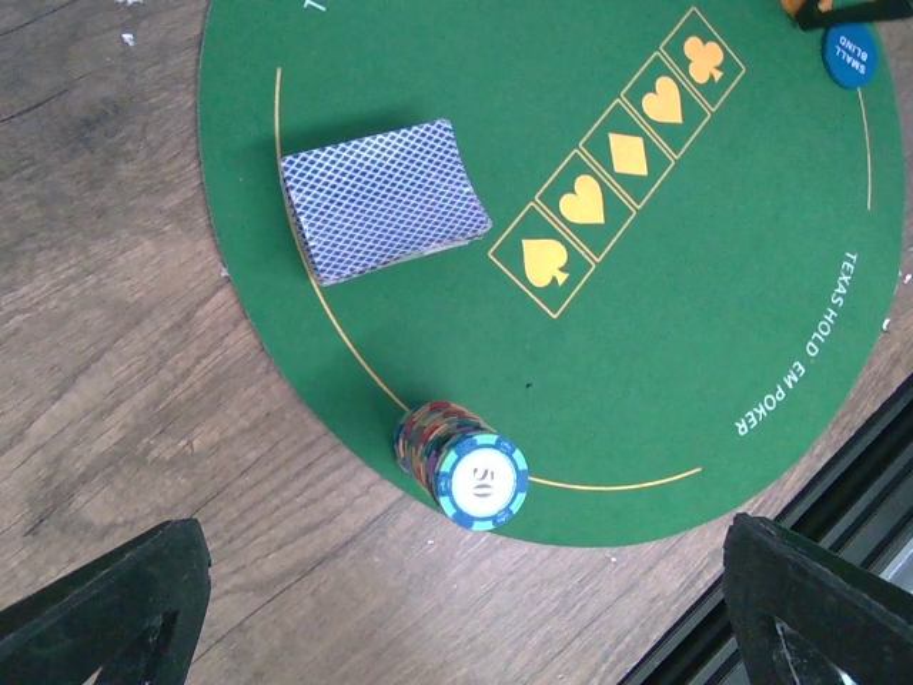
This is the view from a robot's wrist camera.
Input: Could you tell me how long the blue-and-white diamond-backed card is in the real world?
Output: ~8.6 centimeters
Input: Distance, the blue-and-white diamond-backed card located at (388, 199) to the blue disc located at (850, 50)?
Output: ~37.2 centimeters
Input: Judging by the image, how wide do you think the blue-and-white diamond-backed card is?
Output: ~6.1 centimeters
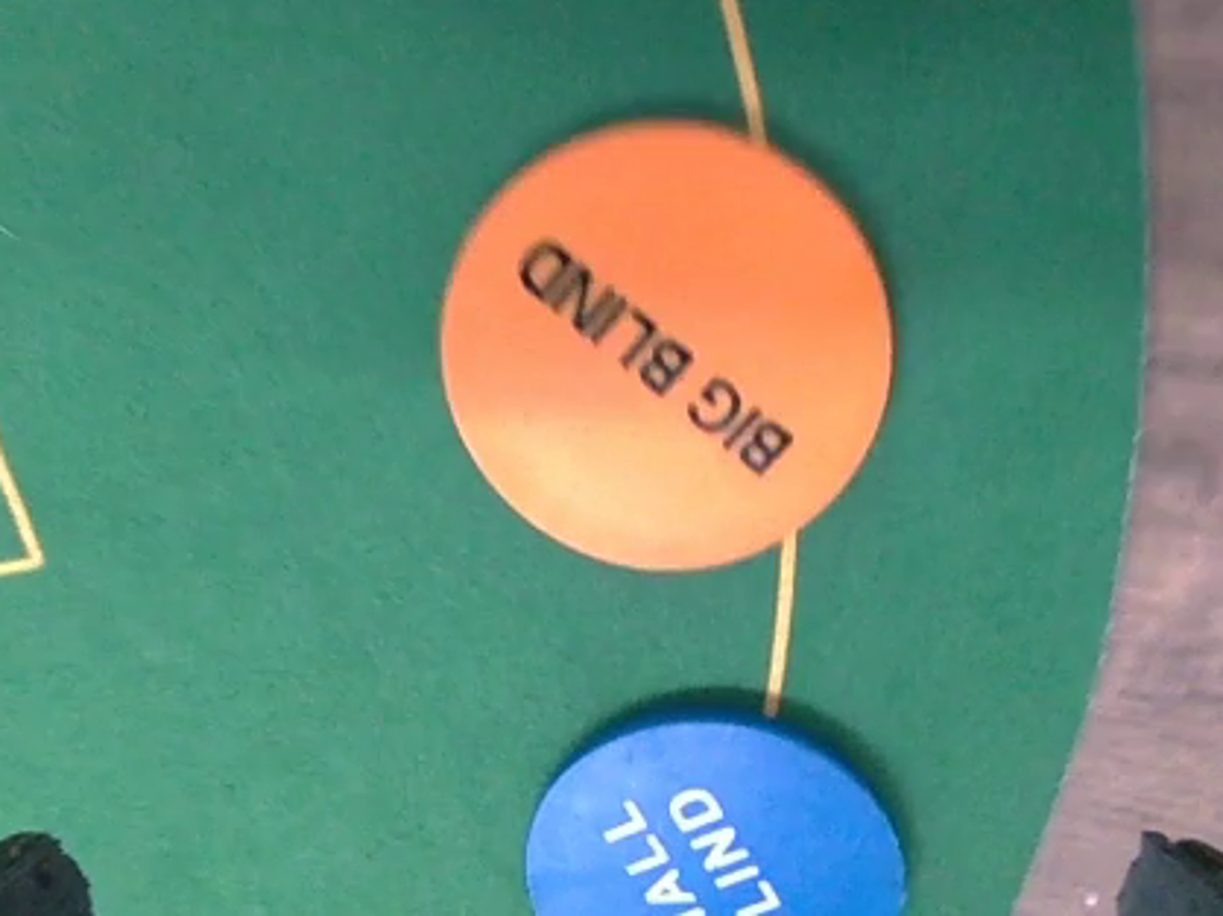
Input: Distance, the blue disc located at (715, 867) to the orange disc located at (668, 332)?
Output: ~6.9 centimeters
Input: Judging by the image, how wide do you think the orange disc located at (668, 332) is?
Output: ~4.8 centimeters
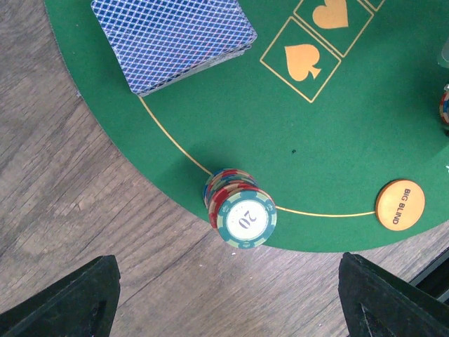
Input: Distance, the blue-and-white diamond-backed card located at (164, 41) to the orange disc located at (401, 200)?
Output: ~24.3 centimeters
